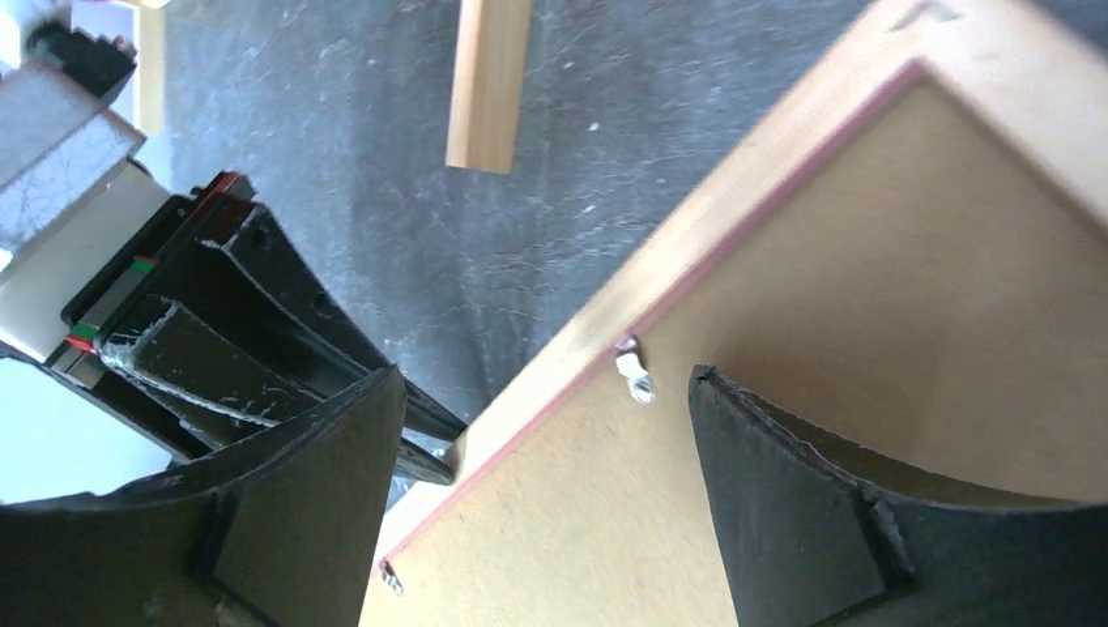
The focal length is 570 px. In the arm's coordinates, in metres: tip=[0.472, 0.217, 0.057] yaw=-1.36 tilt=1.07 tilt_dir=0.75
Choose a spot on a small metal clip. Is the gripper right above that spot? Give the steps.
Small metal clip: at (629, 362)
Spot straight below the gripper: (624, 366)
Gap right in the image: about 0.001 m
Gap up in the image: about 0.001 m
Image right, in the arm's axes = (cos(yaw), sin(yaw)) = (cos(-1.36), sin(-1.36)) = (0.209, -0.978)
Image up, in the arm's axes = (-sin(yaw), cos(yaw)) = (0.978, 0.209)
Move = gap right * image right + gap up * image up = 0.001 * (0.209, -0.978) + 0.001 * (0.978, 0.209) = (0.001, -0.001) m
Goal = tip + move = (0.472, 0.217) + (0.001, -0.001) = (0.473, 0.216) m
Length of the move = sqrt(0.001^2 + (-0.001)^2) = 0.001 m
Lined up (within 0.02 m)? 0.001 < 0.02, so yes
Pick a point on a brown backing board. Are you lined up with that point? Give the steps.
Brown backing board: at (902, 307)
Spot straight below the gripper: (624, 366)
Gap right in the image: about 0.073 m
Gap up in the image: about 0.018 m
Image right, in the arm's axes = (cos(yaw), sin(yaw)) = (cos(-1.36), sin(-1.36)) = (0.209, -0.978)
Image up, in the arm's axes = (-sin(yaw), cos(yaw)) = (0.978, 0.209)
Move = gap right * image right + gap up * image up = 0.073 * (0.209, -0.978) + 0.018 * (0.978, 0.209) = (0.033, -0.068) m
Goal = tip + move = (0.472, 0.217) + (0.033, -0.068) = (0.505, 0.149) m
Length of the move = sqrt(0.033^2 + (-0.068)^2) = 0.076 m
Lined up (within 0.02 m)? 0.076 >= 0.02, so no
